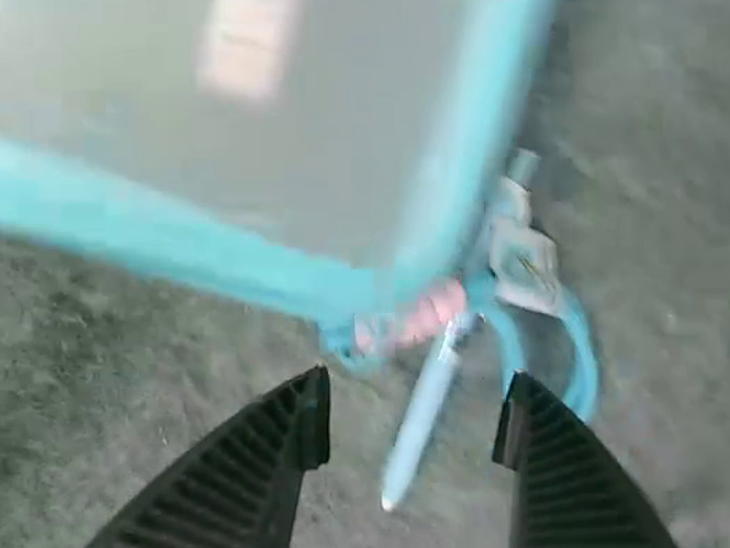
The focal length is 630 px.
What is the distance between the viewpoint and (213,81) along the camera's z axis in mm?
190

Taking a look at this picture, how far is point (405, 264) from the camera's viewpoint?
0.661 feet

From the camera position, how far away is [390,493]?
24.3 cm

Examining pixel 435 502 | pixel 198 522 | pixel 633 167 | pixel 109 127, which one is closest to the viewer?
pixel 198 522

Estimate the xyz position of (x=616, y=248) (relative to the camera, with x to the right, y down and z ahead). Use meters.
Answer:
(0.087, -0.009, 0.214)

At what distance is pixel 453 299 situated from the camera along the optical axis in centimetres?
21.4

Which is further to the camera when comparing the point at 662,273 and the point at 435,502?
the point at 435,502

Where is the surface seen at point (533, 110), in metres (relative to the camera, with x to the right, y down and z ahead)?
(0.054, -0.052, 0.201)

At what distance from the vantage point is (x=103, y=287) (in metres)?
0.222

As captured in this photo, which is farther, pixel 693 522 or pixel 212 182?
pixel 693 522

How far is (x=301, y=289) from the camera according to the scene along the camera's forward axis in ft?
0.569

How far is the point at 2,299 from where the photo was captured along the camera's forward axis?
224mm

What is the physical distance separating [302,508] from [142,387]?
0.256ft

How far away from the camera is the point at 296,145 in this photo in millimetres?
197

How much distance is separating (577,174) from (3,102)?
16.9 centimetres

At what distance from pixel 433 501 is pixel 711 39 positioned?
7.45 inches

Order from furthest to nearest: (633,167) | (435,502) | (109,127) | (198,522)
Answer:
(435,502) → (633,167) → (109,127) → (198,522)

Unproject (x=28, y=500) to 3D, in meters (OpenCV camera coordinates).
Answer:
(-0.132, 0.089, 0.249)

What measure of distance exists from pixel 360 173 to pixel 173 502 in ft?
0.428

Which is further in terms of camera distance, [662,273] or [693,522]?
[693,522]

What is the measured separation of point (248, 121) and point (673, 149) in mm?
137

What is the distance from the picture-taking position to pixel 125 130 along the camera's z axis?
7.07 inches

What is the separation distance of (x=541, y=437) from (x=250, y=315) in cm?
13.7
